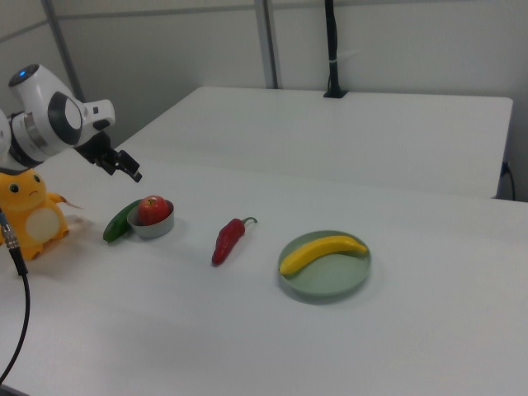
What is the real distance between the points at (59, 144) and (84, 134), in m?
0.121
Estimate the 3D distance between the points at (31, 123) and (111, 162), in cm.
24.8
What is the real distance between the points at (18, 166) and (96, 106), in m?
0.211
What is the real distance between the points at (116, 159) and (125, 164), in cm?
2.5
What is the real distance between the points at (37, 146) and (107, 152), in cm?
20.4
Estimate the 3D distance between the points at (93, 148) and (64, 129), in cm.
16.1
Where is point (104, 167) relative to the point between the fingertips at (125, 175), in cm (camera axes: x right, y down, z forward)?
-5.1, -2.0, -0.5
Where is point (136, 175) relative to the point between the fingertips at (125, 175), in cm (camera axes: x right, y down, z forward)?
3.8, 0.2, -4.6
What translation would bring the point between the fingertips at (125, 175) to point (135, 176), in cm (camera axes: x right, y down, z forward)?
3.6, 0.6, -4.7
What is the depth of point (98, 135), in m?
1.089
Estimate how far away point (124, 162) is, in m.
1.123
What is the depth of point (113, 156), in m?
1.125
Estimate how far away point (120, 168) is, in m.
1.151
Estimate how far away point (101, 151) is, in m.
1.105
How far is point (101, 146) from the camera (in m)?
1.102
